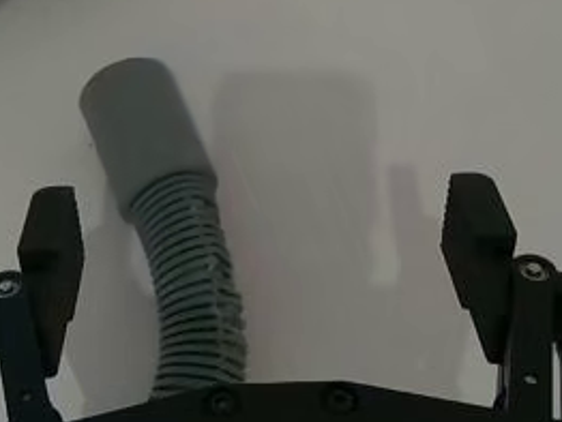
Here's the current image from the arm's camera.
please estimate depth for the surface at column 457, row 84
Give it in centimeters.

24.7 centimeters.

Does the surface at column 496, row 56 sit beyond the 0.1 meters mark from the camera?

Yes.

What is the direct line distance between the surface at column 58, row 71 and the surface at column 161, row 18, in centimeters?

3.5 centimeters.

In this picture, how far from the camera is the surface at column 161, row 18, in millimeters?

252 millimeters.

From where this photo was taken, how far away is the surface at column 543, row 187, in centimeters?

23.6 centimeters.

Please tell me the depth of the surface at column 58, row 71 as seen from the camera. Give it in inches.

9.6 inches.

